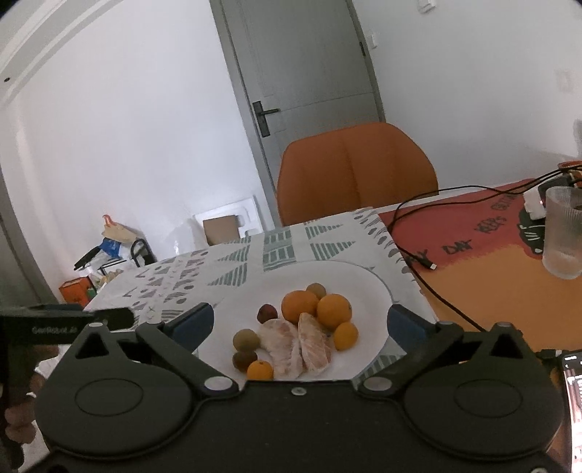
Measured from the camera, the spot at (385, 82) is 1395 millimetres away.
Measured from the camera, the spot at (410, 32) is 868 millimetres away.
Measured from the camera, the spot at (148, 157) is 1647 millimetres away.
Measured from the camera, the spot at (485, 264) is 312 millimetres away.
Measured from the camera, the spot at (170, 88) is 1463 millimetres away.
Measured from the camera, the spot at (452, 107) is 844 millimetres away.
